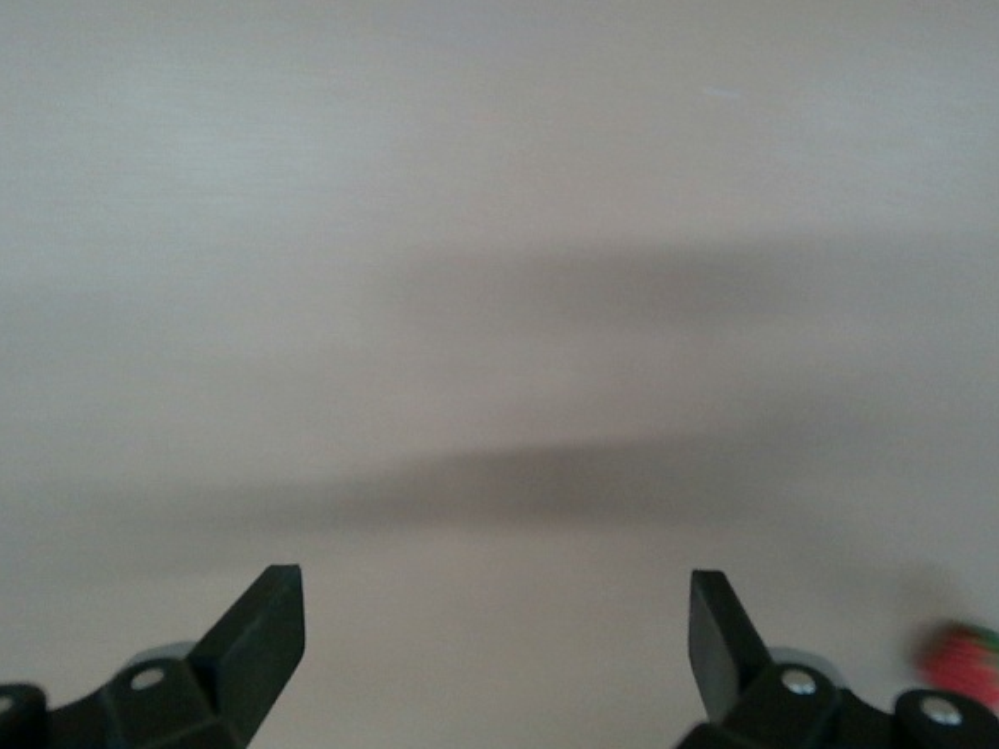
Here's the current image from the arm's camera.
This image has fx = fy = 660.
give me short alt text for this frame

Open robot gripper over a plain pale surface

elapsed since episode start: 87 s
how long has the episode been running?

It's been running for 87 seconds.

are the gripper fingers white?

No, they're black.

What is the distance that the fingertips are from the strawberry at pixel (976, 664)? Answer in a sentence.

The strawberry at pixel (976, 664) sits 22.9 cm from the gripper's fingertips.

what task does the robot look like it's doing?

Unclear, maybe moving to pick something up.

